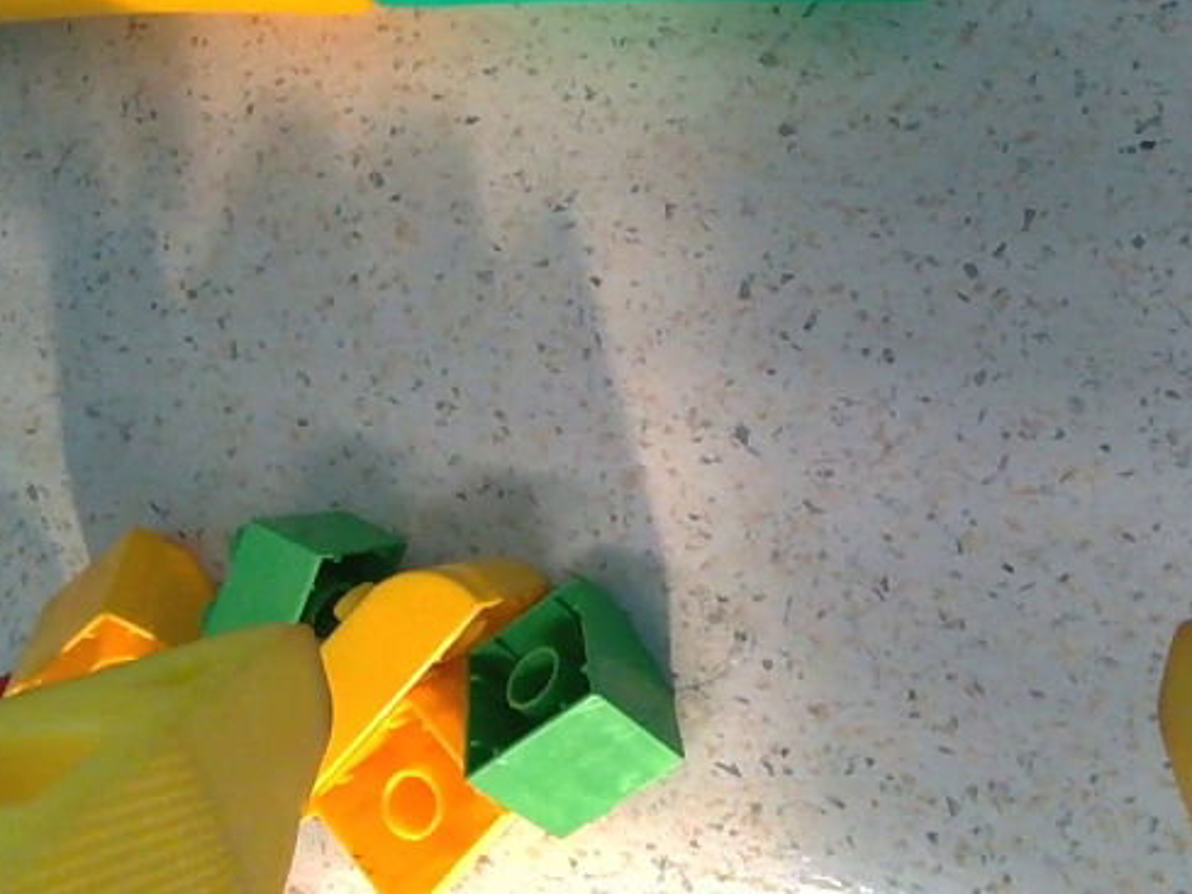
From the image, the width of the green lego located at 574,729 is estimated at 4.1 centimeters.
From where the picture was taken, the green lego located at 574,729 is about 17.4 centimeters away.
